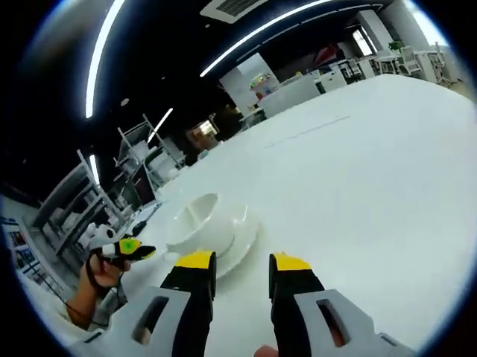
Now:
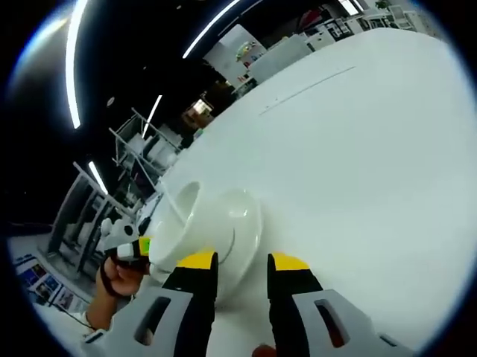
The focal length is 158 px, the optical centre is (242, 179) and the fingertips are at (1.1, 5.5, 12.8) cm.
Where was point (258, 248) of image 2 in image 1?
[246, 256]
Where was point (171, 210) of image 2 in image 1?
[186, 210]
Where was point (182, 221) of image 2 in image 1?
[194, 221]
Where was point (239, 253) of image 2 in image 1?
[229, 257]
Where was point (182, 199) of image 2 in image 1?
[198, 204]
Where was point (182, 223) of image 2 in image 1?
[193, 223]
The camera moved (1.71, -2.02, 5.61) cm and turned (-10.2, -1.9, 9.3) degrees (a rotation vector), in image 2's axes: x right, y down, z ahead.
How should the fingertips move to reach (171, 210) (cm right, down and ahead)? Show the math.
In image 1: (186, 210)
Lens distortion: too large to triangulate
Depth by eye ≈ 17.8 cm
Right of the camera ≈ -8.7 cm
Down from the camera ≈ 3.8 cm
Offset = (right, down, depth) - fingertips = (-8.7, 3.8, 17.8) - (1.1, 5.5, 12.8) = (-9.8, -1.7, 5.0) cm
Is that point where the fingertips would close? no
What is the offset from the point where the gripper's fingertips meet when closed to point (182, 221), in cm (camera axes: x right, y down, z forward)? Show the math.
In image 1: (194, 221)
Lens distortion: too large to triangulate
Depth by eye ≈ 17.0 cm
Right of the camera ≈ -7.0 cm
Down from the camera ≈ 4.9 cm
Offset = (right, down, depth) - fingertips = (-7.0, 4.9, 17.0) - (1.1, 5.5, 12.8) = (-8.1, -0.6, 4.2) cm
Is that point where the fingertips would close? no
